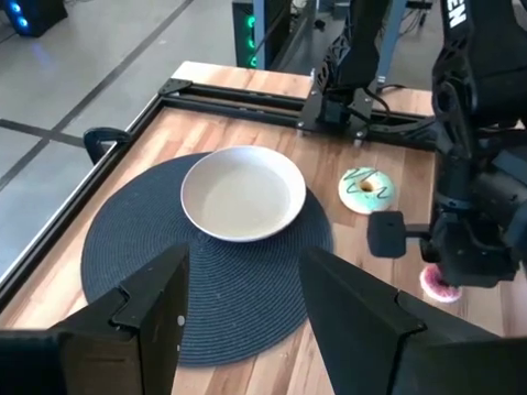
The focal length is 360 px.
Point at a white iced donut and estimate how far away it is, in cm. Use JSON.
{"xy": [366, 187], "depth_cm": 56.5}
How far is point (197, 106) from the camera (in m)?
0.776
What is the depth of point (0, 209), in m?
1.789
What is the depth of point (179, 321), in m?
0.088
